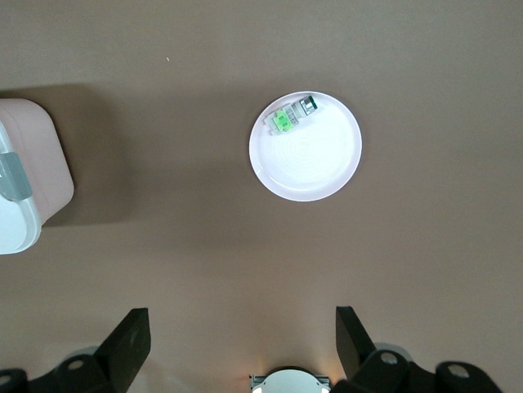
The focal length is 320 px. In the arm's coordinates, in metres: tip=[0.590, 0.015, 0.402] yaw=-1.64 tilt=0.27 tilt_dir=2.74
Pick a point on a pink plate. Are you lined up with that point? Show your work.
Pink plate: at (304, 146)
Where the gripper would land: (275, 146)
Error right in the picture ≈ 0.049 m
Error up in the picture ≈ -0.001 m
Picture right, in the arm's axes = (cos(yaw), sin(yaw)) = (cos(-1.64), sin(-1.64)) = (-0.069, -0.998)
Picture up, in the arm's axes = (-sin(yaw), cos(yaw)) = (0.998, -0.069)
Move = error right × picture right + error up × picture up = 0.049 × (-0.069, -0.998) + (-0.001) × (0.998, -0.069) = (-0.004, -0.049) m
New position = tip + move = (0.590, 0.015) + (-0.004, -0.049) = (0.586, -0.034) m
Distance to move = √((-0.004)² + (-0.049)²) = 0.049 m
Lined up (within 0.02 m)? 0.049 ≥ 0.02, so no
